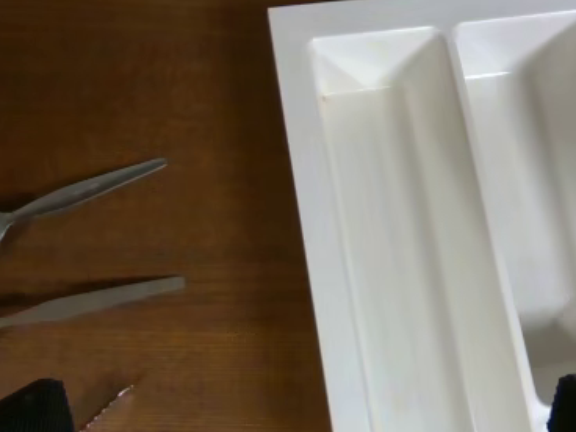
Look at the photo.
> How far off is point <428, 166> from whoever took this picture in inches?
11.7in.
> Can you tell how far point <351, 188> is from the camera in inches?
11.7in.
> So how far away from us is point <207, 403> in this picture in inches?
10.7in.
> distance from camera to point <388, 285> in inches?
11.2in.
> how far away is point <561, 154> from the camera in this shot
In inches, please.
11.6in.
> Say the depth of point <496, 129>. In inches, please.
12.0in.
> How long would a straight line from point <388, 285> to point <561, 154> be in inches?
5.1in.
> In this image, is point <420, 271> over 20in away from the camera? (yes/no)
No.
